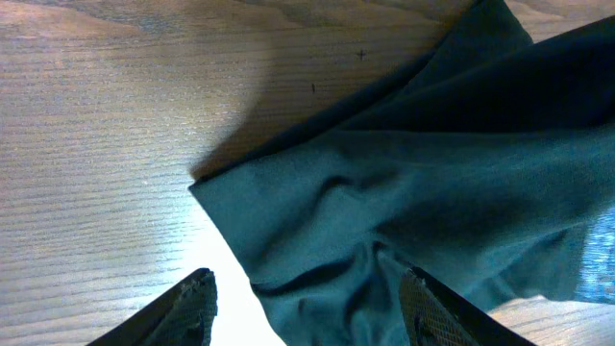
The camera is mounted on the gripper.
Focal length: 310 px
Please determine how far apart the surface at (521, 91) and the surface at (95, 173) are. 25.9 centimeters
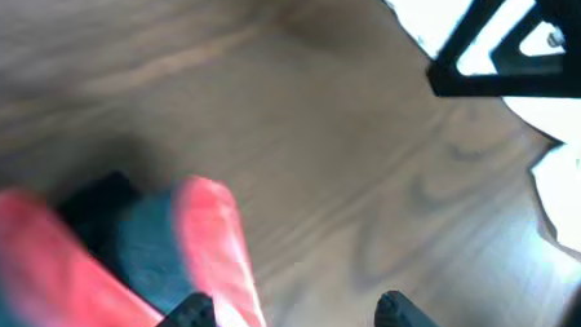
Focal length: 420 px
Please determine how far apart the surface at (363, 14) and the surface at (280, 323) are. 30.7 centimeters
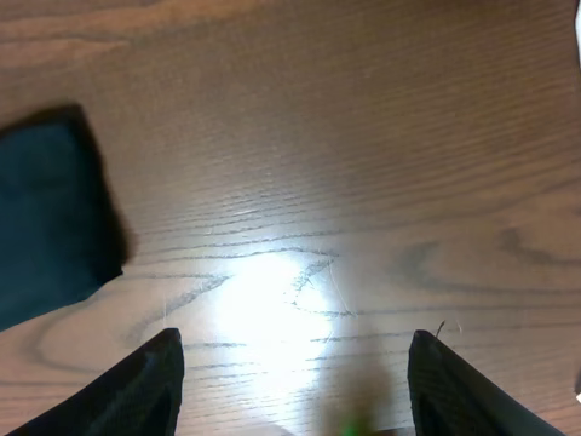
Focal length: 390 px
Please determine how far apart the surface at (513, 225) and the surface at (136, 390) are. 28.4 centimeters
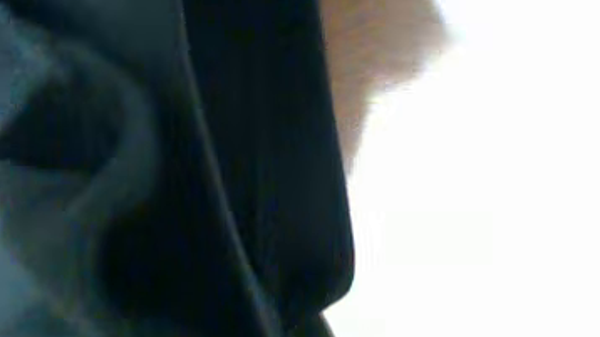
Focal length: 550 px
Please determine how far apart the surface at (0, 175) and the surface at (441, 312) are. 14.4 centimeters
